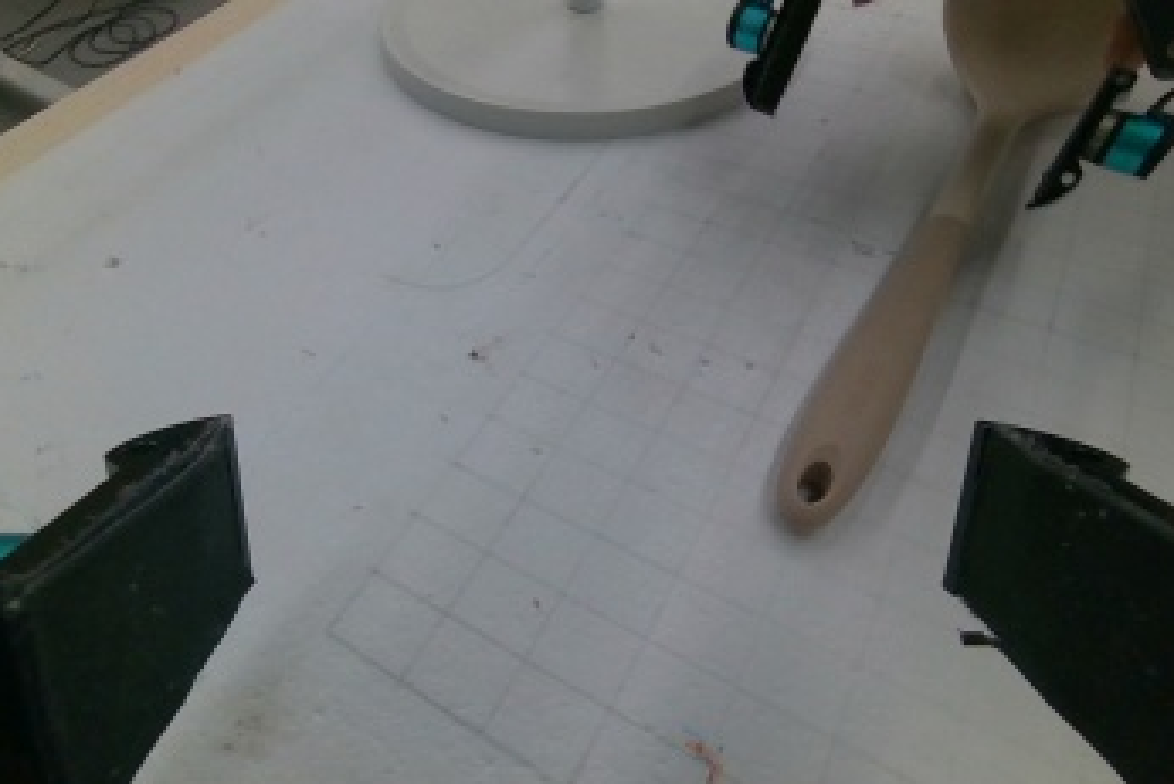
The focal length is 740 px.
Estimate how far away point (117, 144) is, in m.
0.34
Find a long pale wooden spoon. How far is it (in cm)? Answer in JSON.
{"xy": [1023, 42], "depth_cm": 30.4}
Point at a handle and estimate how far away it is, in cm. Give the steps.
Pixel: (843, 422)
Opposite edges: (866, 305), (929, 339)
Size in the image = sqrt((929 - 866)^2 + (339 - 305)^2) = 72 px
Actual size ≈ 2.1 cm
Distance from the camera = focal length * actual size / size in the image = 740 * 2.1 / 72 = 21.6 cm
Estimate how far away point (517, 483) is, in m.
0.21
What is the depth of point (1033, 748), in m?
0.16
